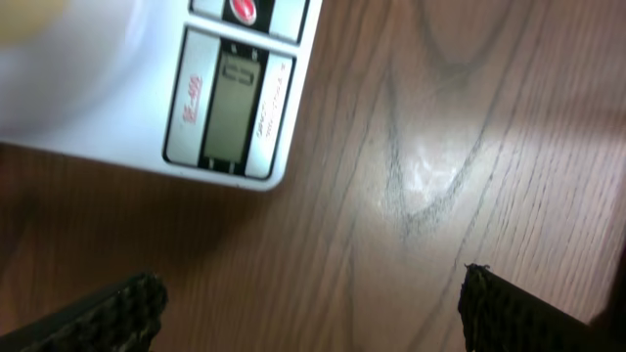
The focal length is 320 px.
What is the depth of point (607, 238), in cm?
22.2
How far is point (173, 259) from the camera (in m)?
0.186
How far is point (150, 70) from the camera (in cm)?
15.1
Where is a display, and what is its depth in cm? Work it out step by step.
Location: (236, 94)
Edges: (222, 160), (242, 58)
Size in pixels = √((242 − 222)² + (160 − 58)²) = 104 px
Actual size ≈ 5.3 cm
Depth = focal length × actual size / size in pixels = 320 × 5.3 / 104 = 16.3 cm
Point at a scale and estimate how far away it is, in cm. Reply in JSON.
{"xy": [153, 87], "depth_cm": 15.2}
